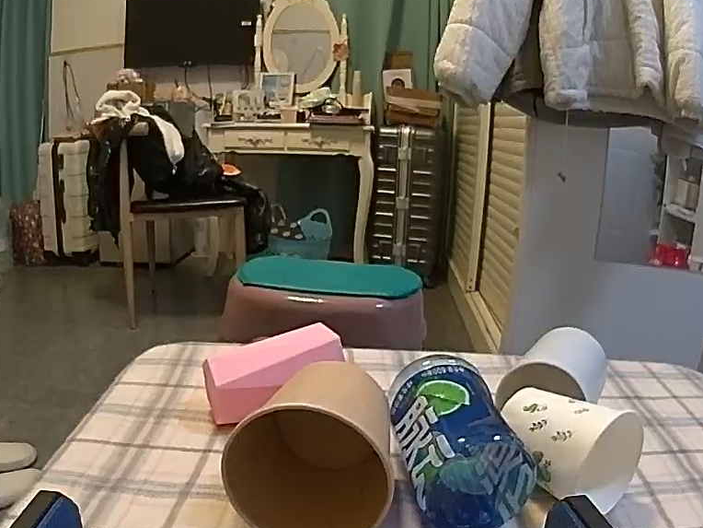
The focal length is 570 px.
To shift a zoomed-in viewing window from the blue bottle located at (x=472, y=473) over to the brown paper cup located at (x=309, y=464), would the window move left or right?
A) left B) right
A
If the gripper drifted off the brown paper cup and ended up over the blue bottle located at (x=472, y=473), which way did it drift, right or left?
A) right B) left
A
